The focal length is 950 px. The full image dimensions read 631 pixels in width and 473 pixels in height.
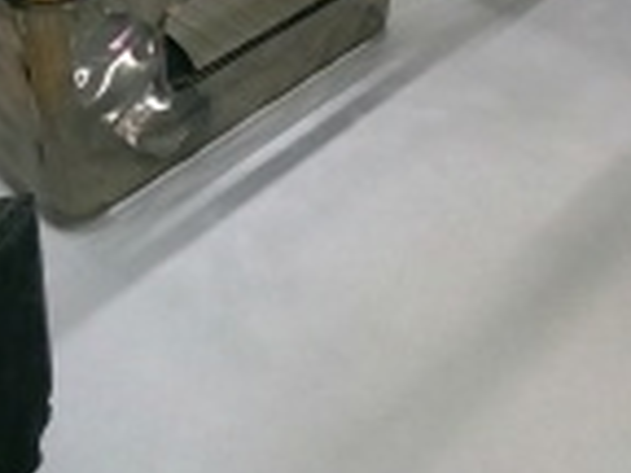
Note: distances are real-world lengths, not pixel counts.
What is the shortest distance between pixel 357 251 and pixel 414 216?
0.023 m

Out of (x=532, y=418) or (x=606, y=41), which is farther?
(x=606, y=41)

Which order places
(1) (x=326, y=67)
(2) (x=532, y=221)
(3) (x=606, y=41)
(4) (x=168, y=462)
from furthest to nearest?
(3) (x=606, y=41)
(1) (x=326, y=67)
(2) (x=532, y=221)
(4) (x=168, y=462)

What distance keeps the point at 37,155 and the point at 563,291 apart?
0.149 metres

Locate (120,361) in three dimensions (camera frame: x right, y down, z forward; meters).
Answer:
(-0.049, 0.031, 0.241)

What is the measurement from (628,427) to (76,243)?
0.506 ft

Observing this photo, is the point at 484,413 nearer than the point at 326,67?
Yes

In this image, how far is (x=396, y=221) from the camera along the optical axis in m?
0.281

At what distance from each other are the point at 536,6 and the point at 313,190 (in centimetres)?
14.0

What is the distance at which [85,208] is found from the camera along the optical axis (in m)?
0.264

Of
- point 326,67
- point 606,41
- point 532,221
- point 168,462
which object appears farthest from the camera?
point 606,41

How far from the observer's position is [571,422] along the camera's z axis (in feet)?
0.787

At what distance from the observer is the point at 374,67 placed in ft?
1.084

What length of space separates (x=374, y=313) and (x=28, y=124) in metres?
0.104

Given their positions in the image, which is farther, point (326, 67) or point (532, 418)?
point (326, 67)

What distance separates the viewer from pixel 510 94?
0.327 m

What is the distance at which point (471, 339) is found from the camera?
0.836ft

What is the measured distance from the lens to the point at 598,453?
234 millimetres

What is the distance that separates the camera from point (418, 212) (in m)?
0.285

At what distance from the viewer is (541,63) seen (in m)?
0.341

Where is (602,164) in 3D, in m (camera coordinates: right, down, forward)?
(0.093, -0.024, 0.306)

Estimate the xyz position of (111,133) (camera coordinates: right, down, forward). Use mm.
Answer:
(-54, -28, 254)

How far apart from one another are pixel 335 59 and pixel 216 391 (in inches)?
5.41
